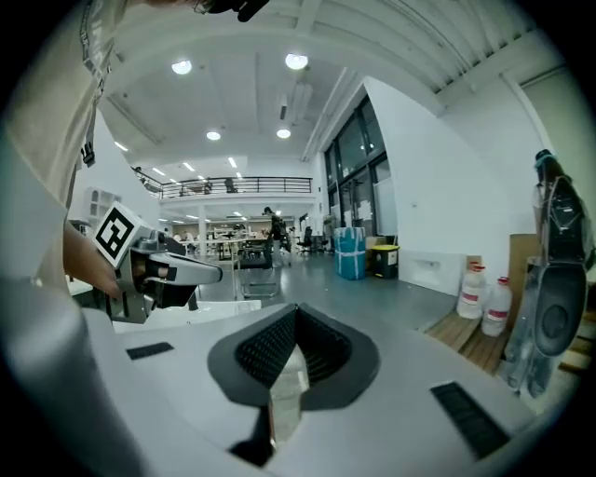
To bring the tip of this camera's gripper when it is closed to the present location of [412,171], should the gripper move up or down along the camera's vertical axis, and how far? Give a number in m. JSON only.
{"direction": "up", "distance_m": 1.084}

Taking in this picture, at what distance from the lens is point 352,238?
2.260m

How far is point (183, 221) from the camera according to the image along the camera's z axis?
6184 mm

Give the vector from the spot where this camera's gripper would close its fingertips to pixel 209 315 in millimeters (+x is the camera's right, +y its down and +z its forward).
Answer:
(-354, 281, 372)

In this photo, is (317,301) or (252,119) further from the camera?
(252,119)

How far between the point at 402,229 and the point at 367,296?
55.20 inches

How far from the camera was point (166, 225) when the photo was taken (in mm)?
5969

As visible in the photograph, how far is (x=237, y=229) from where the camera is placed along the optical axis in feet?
20.130

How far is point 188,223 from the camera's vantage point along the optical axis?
6232 millimetres

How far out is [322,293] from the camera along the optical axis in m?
1.837

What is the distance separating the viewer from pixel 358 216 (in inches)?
156.79

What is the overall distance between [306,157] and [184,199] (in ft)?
20.543

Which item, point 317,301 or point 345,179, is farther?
point 345,179

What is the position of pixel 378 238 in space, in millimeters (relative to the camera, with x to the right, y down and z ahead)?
(1696, 71, 2692)

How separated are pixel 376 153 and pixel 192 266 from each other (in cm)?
389.4

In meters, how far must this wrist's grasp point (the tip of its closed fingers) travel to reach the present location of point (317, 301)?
1.706

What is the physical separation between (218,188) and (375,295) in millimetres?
7405

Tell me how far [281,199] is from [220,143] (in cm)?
422.0

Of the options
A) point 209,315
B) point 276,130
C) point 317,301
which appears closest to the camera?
point 209,315

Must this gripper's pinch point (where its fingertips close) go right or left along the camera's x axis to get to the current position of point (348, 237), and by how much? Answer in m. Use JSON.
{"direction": "right", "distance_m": 0.874}

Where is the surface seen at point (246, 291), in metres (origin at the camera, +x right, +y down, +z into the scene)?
(-0.754, 0.836, 1.925)

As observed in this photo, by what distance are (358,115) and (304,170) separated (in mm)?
3934

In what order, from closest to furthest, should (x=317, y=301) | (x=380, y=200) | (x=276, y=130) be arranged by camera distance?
(x=317, y=301)
(x=380, y=200)
(x=276, y=130)

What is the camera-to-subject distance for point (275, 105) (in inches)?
167.61

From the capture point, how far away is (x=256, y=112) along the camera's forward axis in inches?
175.22

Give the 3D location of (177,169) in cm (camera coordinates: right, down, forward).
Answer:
(-669.1, -366.0, 598.6)
